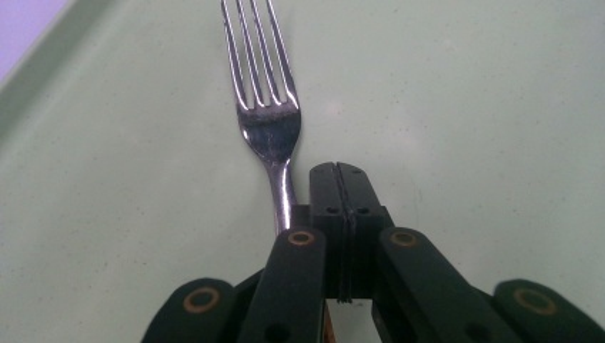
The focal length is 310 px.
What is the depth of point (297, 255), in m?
0.06
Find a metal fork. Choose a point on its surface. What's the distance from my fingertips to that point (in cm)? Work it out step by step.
Where the fingertips would meet: at (329, 192), depth ≈ 11.4 cm
Metal fork: at (267, 117), depth ≈ 12.1 cm
Forward = object depth − fingertip depth = 12.1 − 11.4 = 0.7 cm
Right of the fingertips ≈ -2.3 cm
Down from the fingertips ≈ -2.8 cm
Distance = √(forward² + right² + down²) = √(0.7² + (-2.3)² + (-2.8)²) = 3.7 cm
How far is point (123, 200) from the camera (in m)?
0.12
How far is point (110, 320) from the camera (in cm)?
10.6
